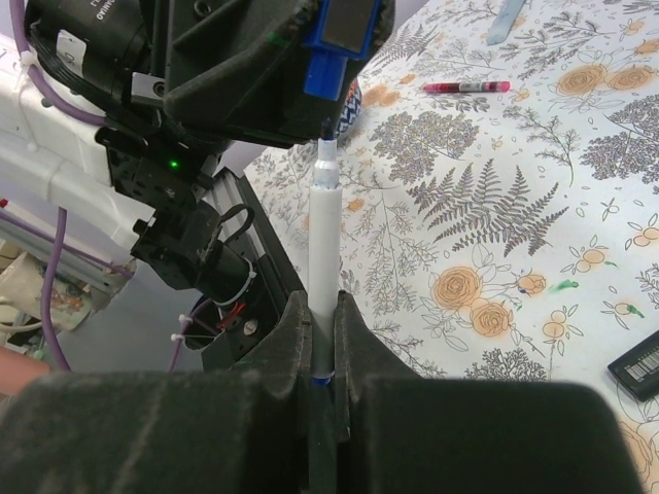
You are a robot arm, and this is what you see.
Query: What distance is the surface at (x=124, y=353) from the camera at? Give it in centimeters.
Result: 58.3
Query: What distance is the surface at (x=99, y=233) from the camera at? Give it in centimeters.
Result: 70.0
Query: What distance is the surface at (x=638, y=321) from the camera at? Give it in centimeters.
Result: 24.2
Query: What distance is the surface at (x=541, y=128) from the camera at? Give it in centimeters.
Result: 37.1
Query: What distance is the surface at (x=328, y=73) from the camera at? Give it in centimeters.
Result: 9.7
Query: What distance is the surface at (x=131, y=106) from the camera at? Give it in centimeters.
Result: 25.2
